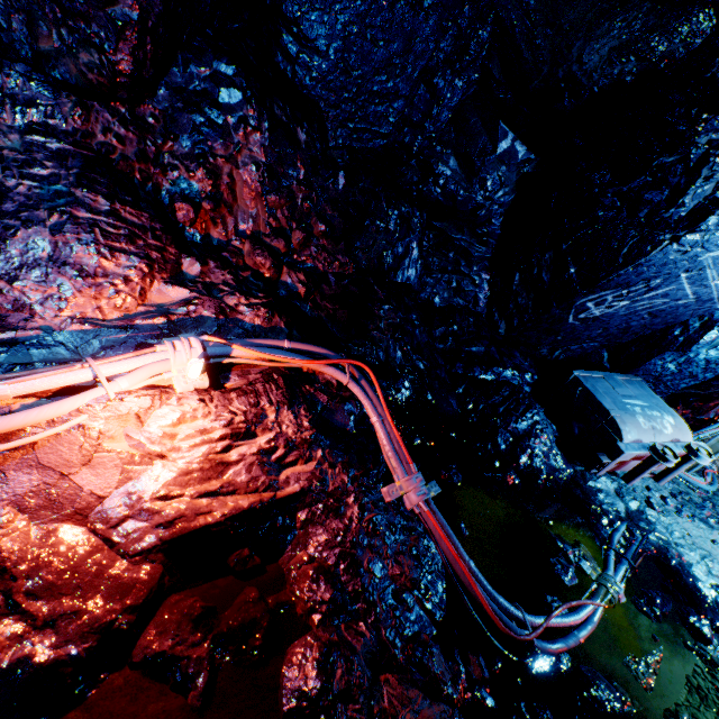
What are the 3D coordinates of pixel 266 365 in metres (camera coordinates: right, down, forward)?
(-0.70, 0.05, 2.72)

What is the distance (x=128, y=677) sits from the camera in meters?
1.56

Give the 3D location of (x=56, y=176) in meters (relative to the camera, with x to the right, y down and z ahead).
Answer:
(-1.93, -1.17, 2.29)

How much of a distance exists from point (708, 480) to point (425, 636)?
555 centimetres

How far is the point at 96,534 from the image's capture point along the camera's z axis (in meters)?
1.80

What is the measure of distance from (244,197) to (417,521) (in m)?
3.01

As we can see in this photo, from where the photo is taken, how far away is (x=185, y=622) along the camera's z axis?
5.64 feet

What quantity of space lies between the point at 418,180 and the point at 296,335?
1.96 m

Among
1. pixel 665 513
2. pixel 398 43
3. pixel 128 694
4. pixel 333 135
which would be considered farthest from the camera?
pixel 665 513

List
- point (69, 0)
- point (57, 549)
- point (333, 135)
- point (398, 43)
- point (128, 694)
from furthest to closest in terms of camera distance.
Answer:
point (333, 135)
point (398, 43)
point (69, 0)
point (57, 549)
point (128, 694)

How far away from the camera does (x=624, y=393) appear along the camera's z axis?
186 inches

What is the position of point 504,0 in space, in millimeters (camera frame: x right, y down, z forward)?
(992, -2447, 2451)

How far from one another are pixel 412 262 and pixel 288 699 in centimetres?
369

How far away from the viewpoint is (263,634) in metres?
1.82

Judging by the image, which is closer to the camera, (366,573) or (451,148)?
(366,573)

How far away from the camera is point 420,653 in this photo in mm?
2006

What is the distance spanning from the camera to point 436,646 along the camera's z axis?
207 centimetres

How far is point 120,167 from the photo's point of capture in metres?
2.59

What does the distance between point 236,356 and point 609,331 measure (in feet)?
16.4

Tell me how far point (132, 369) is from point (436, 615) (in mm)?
2396

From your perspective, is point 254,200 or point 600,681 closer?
point 600,681

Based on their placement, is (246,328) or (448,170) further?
(448,170)

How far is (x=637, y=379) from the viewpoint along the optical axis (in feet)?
16.9
